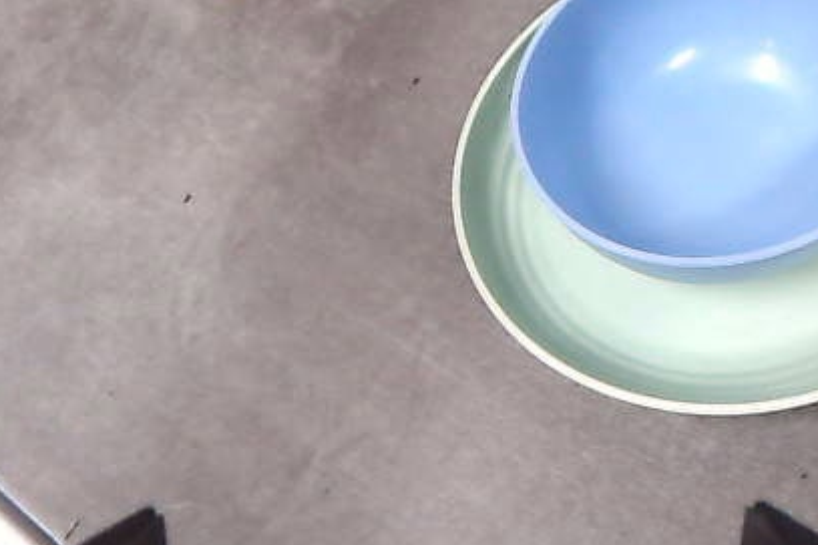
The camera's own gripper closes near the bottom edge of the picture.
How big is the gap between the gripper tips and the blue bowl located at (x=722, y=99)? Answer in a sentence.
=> Measured at the fingertips, my distance to the blue bowl located at (x=722, y=99) is 28.7 cm.
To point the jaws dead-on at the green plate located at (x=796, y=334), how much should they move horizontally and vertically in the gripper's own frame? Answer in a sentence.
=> The alignment correction needed for the green plate located at (x=796, y=334) in gripper coordinates is 11.9 cm to the right and 4.8 cm down.
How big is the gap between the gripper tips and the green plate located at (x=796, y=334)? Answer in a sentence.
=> Measured at the fingertips, my distance to the green plate located at (x=796, y=334) is 22.8 cm.
